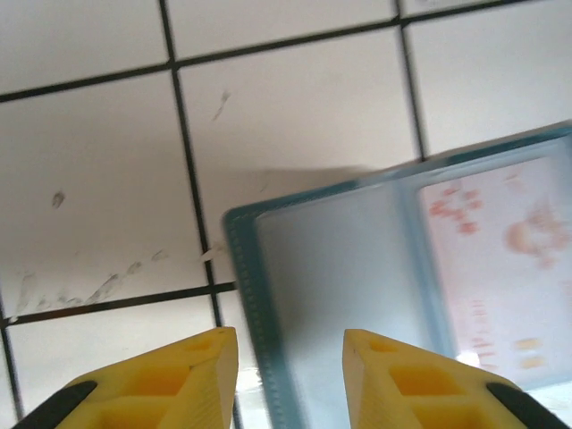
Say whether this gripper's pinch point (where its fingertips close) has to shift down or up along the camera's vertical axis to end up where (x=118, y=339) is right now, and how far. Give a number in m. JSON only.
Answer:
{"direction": "down", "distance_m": 0.022}

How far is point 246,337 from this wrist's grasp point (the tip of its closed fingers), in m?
0.069

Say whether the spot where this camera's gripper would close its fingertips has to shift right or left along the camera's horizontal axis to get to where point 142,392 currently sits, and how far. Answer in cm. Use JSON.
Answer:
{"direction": "left", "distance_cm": 3.0}

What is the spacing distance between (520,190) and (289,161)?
0.086 metres

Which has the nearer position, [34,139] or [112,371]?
[112,371]

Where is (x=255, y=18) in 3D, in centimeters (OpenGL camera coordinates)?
(-1.3, 8.6, -15.2)

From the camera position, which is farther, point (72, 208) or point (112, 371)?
point (72, 208)

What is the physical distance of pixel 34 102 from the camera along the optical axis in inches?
6.20

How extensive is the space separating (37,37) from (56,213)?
0.079 metres

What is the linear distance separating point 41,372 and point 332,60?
19.3 cm

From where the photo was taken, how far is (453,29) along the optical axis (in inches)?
5.85

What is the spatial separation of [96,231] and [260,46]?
0.360 ft

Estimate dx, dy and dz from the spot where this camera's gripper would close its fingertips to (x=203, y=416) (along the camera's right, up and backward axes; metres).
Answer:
(-0.016, -0.001, 0.032)

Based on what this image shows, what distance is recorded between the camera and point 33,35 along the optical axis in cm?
15.6

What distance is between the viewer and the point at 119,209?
15.8 cm

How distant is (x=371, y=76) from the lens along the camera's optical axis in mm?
151

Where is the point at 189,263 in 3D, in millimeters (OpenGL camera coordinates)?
(-42, -21, -157)

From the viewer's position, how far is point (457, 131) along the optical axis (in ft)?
0.492

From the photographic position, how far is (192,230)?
156mm

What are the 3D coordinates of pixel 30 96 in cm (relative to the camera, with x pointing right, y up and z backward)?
(-11.4, 5.4, -15.7)

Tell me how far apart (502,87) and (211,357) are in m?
0.156

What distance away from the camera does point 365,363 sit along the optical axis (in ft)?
0.231

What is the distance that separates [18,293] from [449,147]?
8.03 inches

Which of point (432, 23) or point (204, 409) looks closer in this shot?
point (204, 409)

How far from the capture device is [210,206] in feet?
0.511
